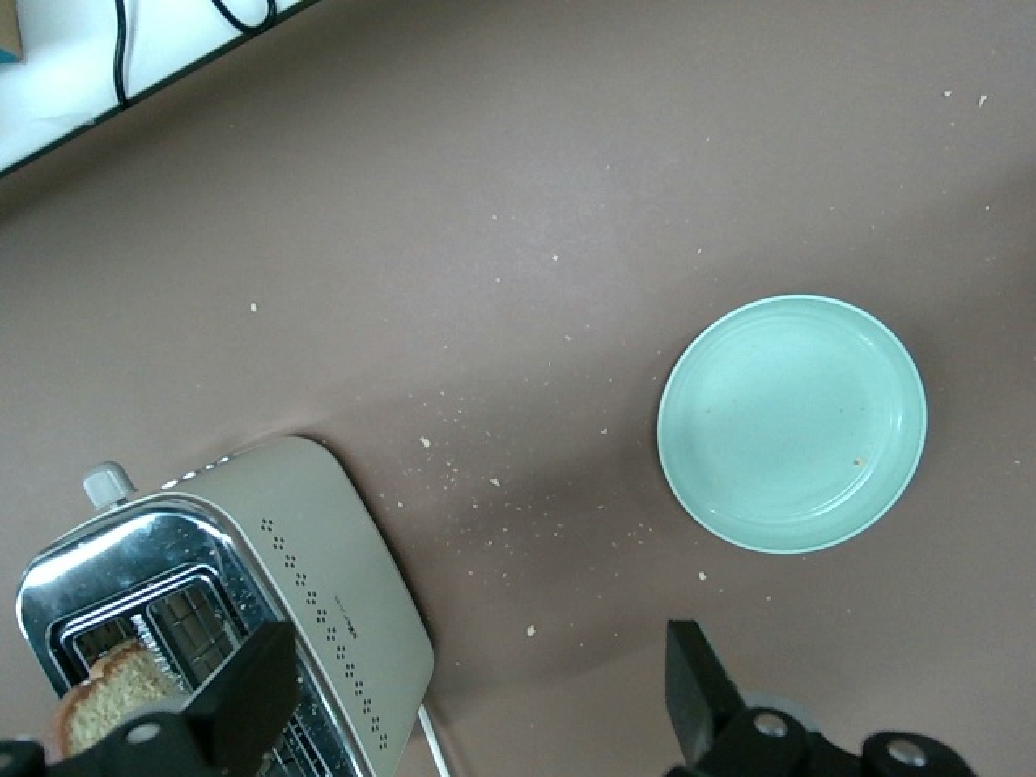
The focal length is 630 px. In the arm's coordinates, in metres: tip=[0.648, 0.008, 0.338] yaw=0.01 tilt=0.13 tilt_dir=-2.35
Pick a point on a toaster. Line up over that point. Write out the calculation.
Toaster: at (264, 534)
Spot straight below the gripper: (550, 396)
Gap right in the image ≈ -0.162 m
Gap up in the image ≈ -0.053 m
Image right, in the arm's axes = (cos(yaw), sin(yaw)) = (cos(0.01), sin(0.01)) = (1.000, 0.010)
Image up, in the arm's axes = (-sin(yaw), cos(yaw)) = (-0.010, 1.000)
Move = gap right × image right + gap up × image up = -0.162 × (1.000, 0.010) + (-0.053) × (-0.010, 1.000) = (-0.161, -0.055) m
Goal = tip + move = (0.648, 0.008) + (-0.161, -0.055) = (0.487, -0.047) m
Distance to move = √((-0.161)² + (-0.055)²) = 0.170 m
Lined up already (within 0.02 m)? 0.170 ≥ 0.02, so no
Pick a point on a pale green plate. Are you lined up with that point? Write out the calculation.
Pale green plate: at (793, 416)
Spot straight below the gripper: (550, 396)
Gap right in the image ≈ 0.189 m
Gap up in the image ≈ -0.017 m
Image right, in the arm's axes = (cos(yaw), sin(yaw)) = (cos(0.01), sin(0.01)) = (1.000, 0.010)
Image up, in the arm's axes = (-sin(yaw), cos(yaw)) = (-0.010, 1.000)
Move = gap right × image right + gap up × image up = 0.189 × (1.000, 0.010) + (-0.017) × (-0.010, 1.000) = (0.189, -0.015) m
Goal = tip + move = (0.648, 0.008) + (0.189, -0.015) = (0.837, -0.007) m
Distance to move = √(0.189² + (-0.015)²) = 0.190 m
Lined up (within 0.02 m)? 0.190 ≥ 0.02, so no
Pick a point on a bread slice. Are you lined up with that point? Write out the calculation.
Bread slice: at (127, 680)
Spot straight below the gripper: (550, 396)
Gap right in the image ≈ -0.234 m
Gap up in the image ≈ -0.129 m
Image right, in the arm's axes = (cos(yaw), sin(yaw)) = (cos(0.01), sin(0.01)) = (1.000, 0.010)
Image up, in the arm's axes = (-sin(yaw), cos(yaw)) = (-0.010, 1.000)
Move = gap right × image right + gap up × image up = -0.234 × (1.000, 0.010) + (-0.129) × (-0.010, 1.000) = (-0.233, -0.131) m
Goal = tip + move = (0.648, 0.008) + (-0.233, -0.131) = (0.415, -0.123) m
Distance to move = √((-0.233)² + (-0.131)²) = 0.267 m
Lined up (within 0.02 m)? 0.267 ≥ 0.02, so no
